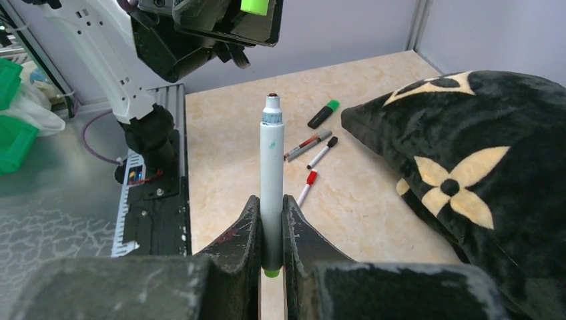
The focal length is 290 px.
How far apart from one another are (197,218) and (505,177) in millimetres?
480

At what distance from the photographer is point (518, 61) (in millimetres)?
612

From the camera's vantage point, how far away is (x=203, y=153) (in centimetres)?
65.4

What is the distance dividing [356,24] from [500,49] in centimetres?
37.1

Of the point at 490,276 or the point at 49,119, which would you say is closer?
the point at 490,276

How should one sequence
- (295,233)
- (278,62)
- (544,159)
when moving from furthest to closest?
1. (278,62)
2. (544,159)
3. (295,233)

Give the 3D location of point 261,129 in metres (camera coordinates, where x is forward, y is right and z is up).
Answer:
(0.106, -0.008, 0.012)

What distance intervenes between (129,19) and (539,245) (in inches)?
19.84

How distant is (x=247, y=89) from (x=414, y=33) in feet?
1.808

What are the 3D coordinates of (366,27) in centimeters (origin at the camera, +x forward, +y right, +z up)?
(85.9, 25.0, 40.5)

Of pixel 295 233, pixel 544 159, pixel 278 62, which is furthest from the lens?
pixel 278 62

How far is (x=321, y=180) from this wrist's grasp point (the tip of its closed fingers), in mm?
440

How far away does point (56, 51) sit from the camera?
2.270 feet

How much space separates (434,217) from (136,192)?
551 mm

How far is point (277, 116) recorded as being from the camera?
0.103 metres

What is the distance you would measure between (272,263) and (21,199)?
0.703 m

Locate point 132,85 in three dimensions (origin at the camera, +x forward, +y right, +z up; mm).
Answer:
(484, -254, 129)

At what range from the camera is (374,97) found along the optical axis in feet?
2.452

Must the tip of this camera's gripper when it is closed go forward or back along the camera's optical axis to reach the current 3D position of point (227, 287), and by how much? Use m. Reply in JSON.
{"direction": "back", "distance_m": 0.106}

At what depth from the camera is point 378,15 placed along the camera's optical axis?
83.8 cm

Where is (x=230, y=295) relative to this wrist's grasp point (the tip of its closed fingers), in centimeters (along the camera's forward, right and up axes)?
(-10.3, -0.4, -0.1)

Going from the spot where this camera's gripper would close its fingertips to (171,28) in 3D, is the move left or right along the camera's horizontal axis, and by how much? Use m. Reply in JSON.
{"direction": "left", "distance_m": 0.100}

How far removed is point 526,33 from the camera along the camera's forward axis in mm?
582

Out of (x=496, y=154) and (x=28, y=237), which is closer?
(x=496, y=154)

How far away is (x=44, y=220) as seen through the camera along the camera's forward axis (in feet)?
1.804

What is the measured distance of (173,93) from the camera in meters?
0.814

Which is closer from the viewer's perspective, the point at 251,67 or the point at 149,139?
the point at 149,139
